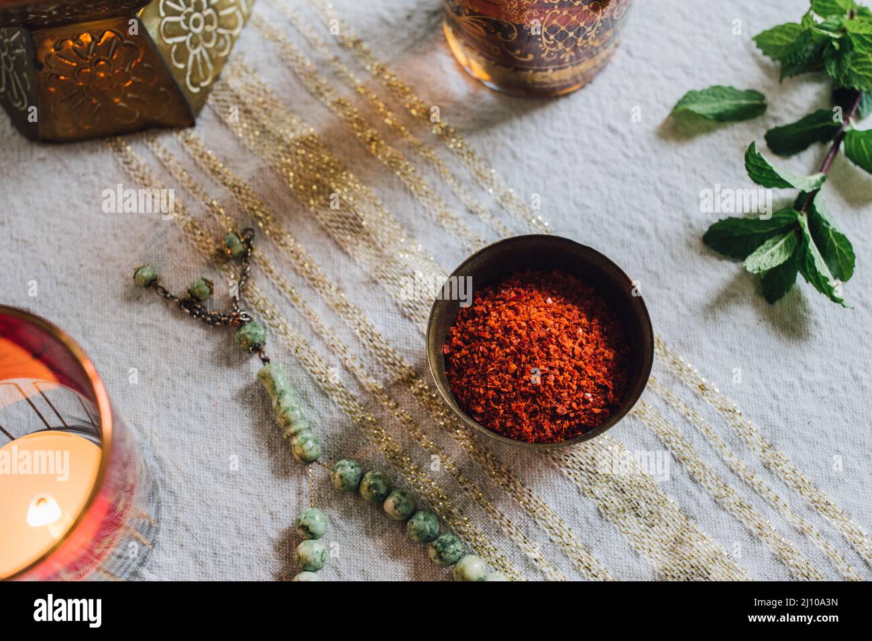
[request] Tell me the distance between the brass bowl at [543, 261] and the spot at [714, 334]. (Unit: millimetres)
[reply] approx. 64 millimetres
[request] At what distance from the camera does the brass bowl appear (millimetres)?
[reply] approx. 383 millimetres
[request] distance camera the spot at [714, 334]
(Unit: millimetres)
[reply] approx. 396 millimetres
